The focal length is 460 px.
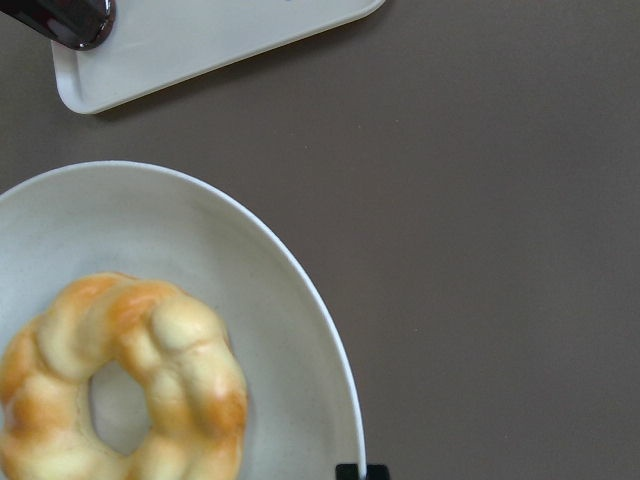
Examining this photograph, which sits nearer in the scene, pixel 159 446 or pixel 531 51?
pixel 159 446

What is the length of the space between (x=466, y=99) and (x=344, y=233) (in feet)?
0.393

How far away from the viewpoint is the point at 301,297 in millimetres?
176

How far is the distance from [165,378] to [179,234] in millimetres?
56

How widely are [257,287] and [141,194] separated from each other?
0.192 ft

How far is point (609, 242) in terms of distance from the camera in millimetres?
273

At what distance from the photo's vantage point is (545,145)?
0.285 m

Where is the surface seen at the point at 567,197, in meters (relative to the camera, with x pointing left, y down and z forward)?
(-0.150, -0.025, 0.281)

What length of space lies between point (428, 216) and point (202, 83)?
20.6 cm

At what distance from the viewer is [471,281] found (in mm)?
299

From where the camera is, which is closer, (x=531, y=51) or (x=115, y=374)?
(x=115, y=374)

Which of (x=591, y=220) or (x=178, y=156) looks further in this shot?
(x=178, y=156)

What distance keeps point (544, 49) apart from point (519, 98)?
3.3 centimetres

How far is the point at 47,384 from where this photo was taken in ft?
0.602

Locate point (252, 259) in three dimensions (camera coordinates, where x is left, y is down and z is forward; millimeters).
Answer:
(27, 8, 183)

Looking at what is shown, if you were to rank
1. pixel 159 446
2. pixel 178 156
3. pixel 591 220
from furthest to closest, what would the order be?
pixel 178 156
pixel 591 220
pixel 159 446

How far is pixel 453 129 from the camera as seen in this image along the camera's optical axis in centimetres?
30.4

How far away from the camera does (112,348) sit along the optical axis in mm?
175

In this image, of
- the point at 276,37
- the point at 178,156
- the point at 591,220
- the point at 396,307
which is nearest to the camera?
the point at 591,220

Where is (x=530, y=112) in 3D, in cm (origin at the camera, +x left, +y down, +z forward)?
(-13.1, -7.9, 28.9)

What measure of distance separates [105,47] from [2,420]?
32.2 cm

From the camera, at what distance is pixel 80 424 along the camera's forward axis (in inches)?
7.36

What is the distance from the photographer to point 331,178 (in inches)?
13.01
